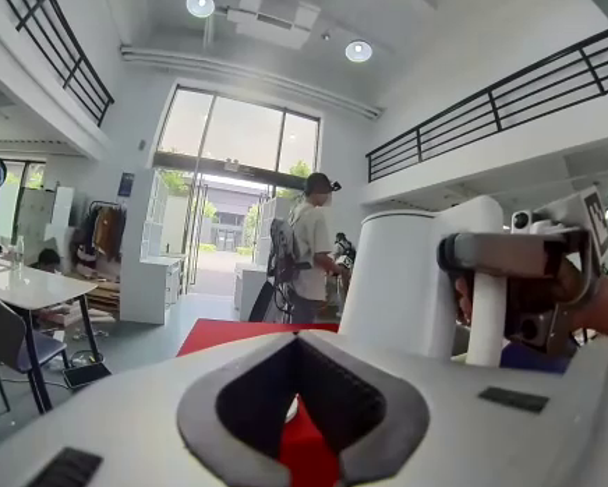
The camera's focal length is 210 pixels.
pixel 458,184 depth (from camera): 3476 millimeters
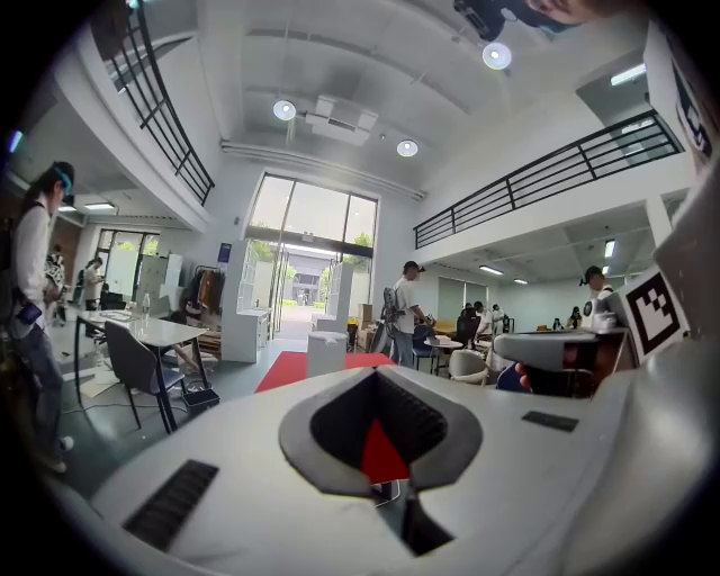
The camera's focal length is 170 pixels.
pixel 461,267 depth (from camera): 5436 millimeters
